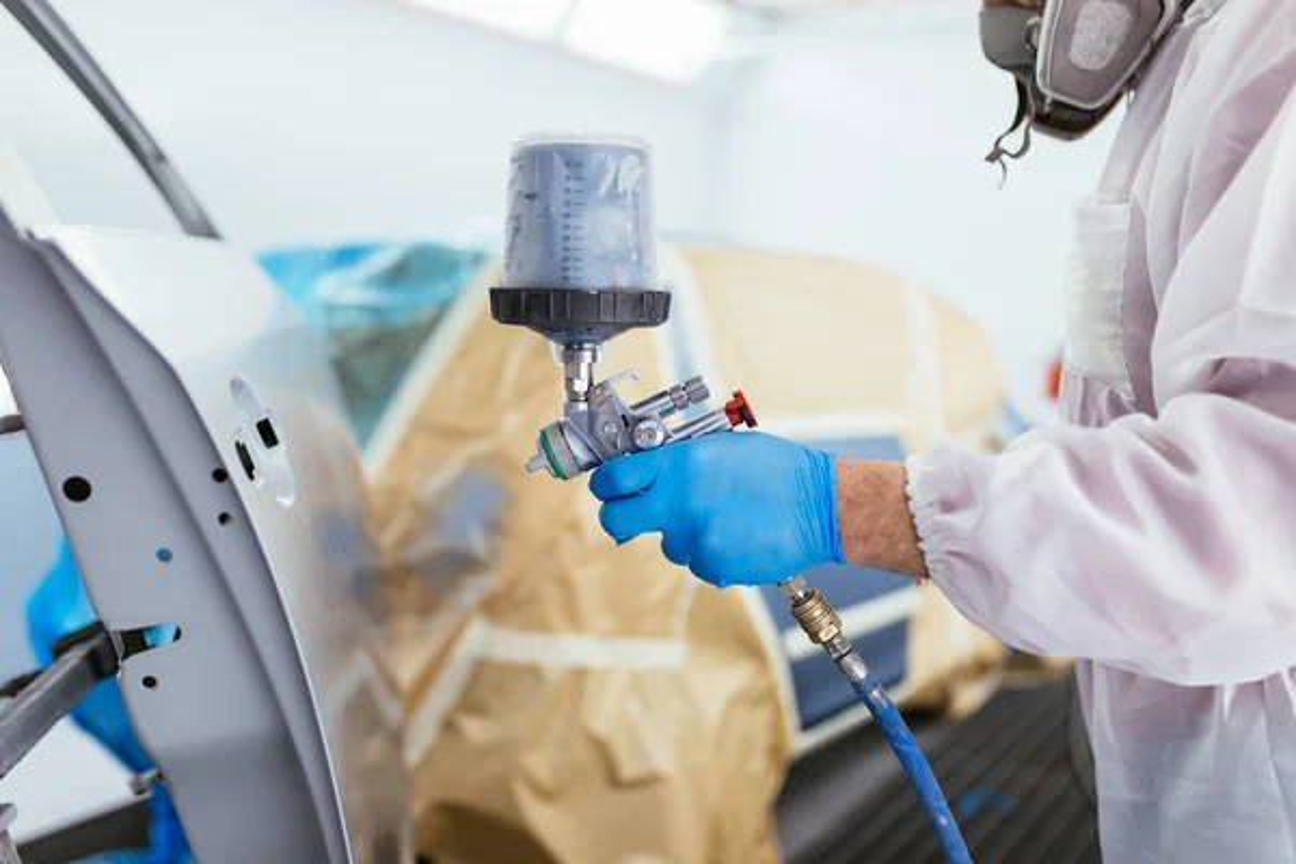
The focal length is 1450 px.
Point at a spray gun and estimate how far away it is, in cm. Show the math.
Location: (595, 297)
Edges: (560, 137), (625, 452)
Size in pixels = sqrt((625 - 560)^2 + (452 - 137)^2) = 322 px
Physical size ≈ 18.7 cm
Depth = focal length * physical size / size in pixels = 1450 * 18.7 / 322 = 84.2 cm
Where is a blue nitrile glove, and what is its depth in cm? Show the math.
Location: (726, 506)
Edges: (590, 489), (834, 519)
Size in pixels = sqrt((834 - 590)^2 + (519 - 489)^2) = 246 px
Physical size ≈ 14.8 cm
Depth = focal length * physical size / size in pixels = 1450 * 14.8 / 246 = 87.2 cm
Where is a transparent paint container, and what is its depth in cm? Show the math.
Location: (579, 214)
Edges: (569, 132), (592, 290)
Size in pixels = sqrt((592 - 569)^2 + (290 - 132)^2) = 160 px
Physical size ≈ 9.2 cm
Depth = focal length * physical size / size in pixels = 1450 * 9.2 / 160 = 83.4 cm
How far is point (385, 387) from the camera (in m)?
1.29
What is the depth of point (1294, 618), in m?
0.79
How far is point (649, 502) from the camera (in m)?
0.88
